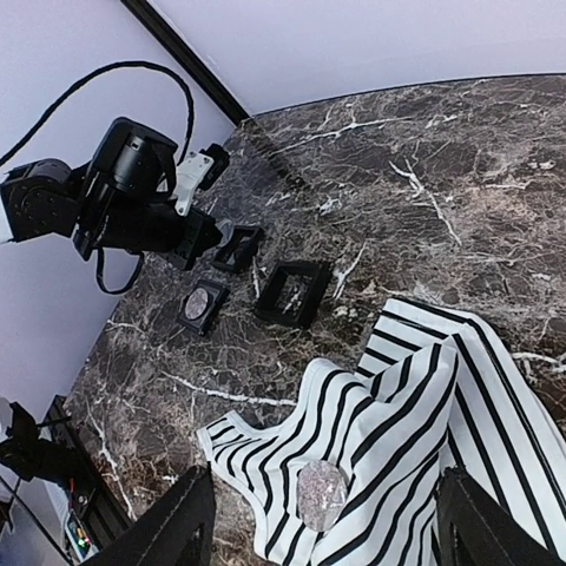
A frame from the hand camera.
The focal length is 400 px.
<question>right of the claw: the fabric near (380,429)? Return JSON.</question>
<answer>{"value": true}</answer>
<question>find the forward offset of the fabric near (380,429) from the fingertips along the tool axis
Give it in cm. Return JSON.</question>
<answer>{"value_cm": 9.3}</answer>
